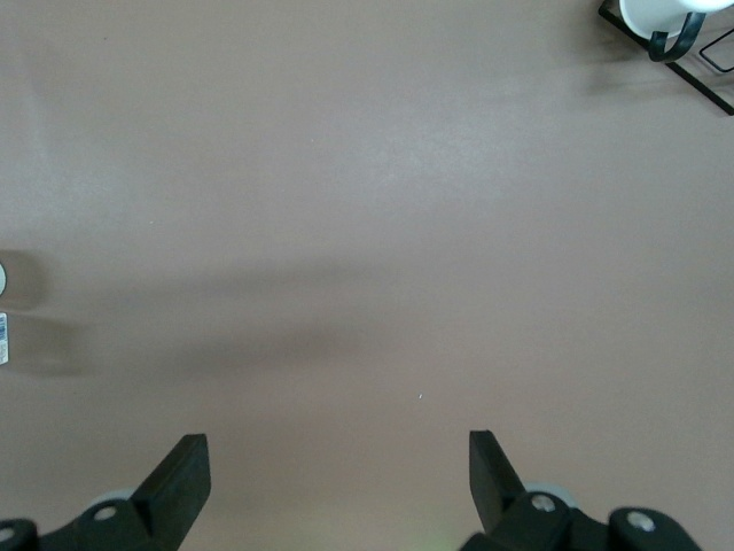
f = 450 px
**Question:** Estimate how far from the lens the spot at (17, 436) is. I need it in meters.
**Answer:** 0.645 meters

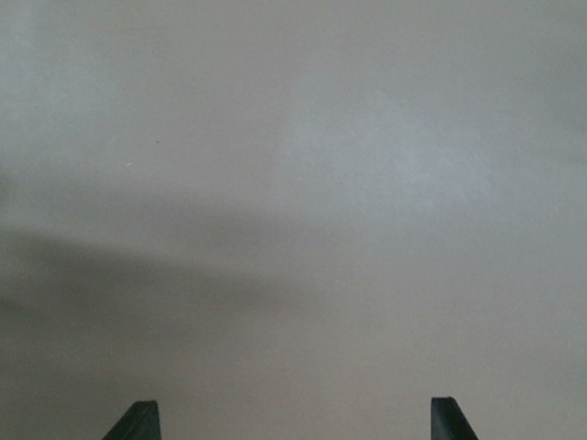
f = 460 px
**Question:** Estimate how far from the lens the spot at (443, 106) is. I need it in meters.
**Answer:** 0.479 meters

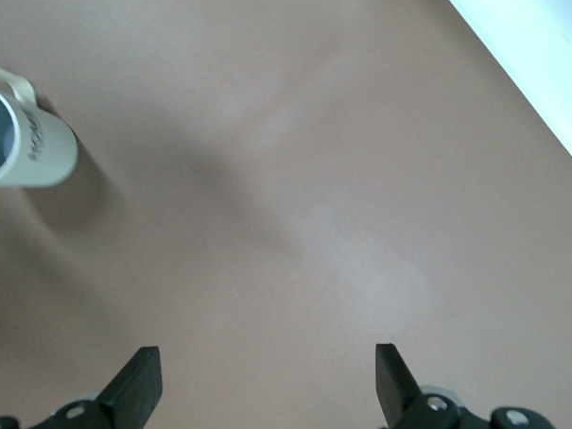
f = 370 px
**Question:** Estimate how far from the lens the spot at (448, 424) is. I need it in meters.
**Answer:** 0.094 meters

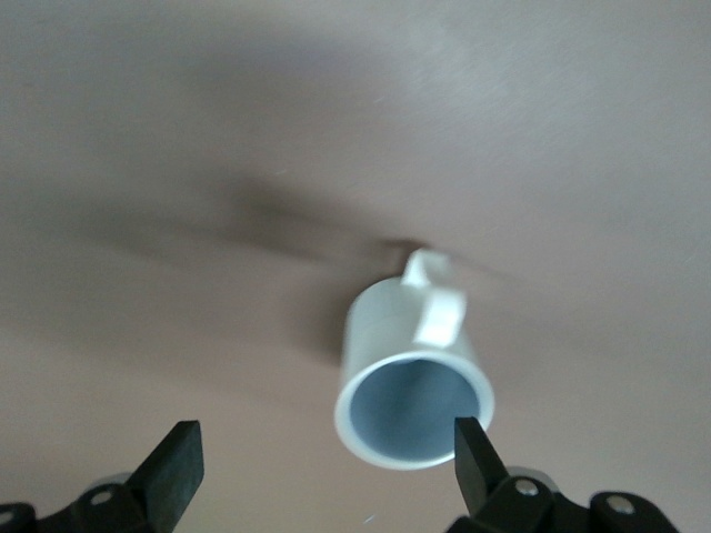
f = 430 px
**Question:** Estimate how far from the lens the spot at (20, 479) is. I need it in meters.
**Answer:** 0.394 meters

